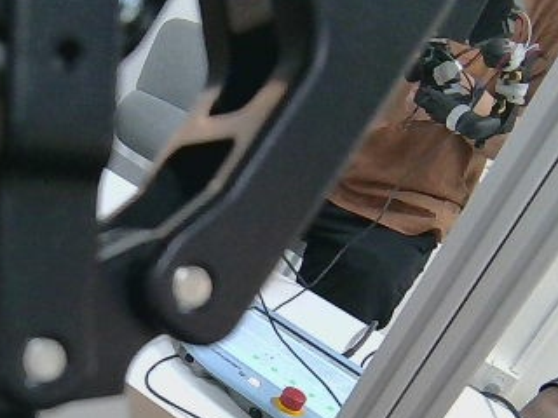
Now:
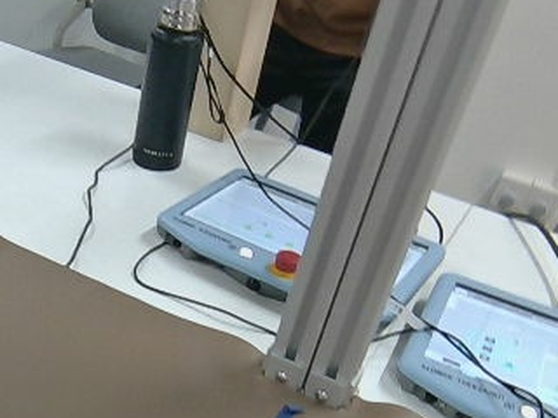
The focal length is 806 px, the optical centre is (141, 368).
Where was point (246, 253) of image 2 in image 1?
[254, 382]
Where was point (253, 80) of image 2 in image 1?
hidden
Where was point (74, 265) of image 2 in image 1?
hidden
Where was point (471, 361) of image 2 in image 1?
out of view
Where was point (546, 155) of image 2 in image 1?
[508, 340]
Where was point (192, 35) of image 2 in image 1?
hidden
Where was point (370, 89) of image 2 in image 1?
[443, 279]
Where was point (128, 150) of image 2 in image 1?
hidden
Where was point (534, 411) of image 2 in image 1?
out of view
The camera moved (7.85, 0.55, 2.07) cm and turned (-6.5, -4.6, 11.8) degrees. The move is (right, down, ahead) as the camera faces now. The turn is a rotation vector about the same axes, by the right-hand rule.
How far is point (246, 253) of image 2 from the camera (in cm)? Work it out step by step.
Same point in image 1: (254, 382)
Lens distortion: small
With the camera's turn undone = (254, 382) rotated by (6.5, 4.6, -11.8) degrees = (312, 260)
Shift in x = 312 − 246 = 66 px
Pixels from centre = 312 − 141 = 171 px
Depth = (focal length × move right − pixels from centre × move ahead) / shift = (806 × 7.85 − 171 × 2.07) / 66 = (6327.1 − 353.97) / 66 = 5973.13 / 66 = 90.5 cm
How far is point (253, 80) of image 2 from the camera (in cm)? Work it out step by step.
Same point in image 1: hidden, so can't triangulate
Depth ≈ 123.3 cm
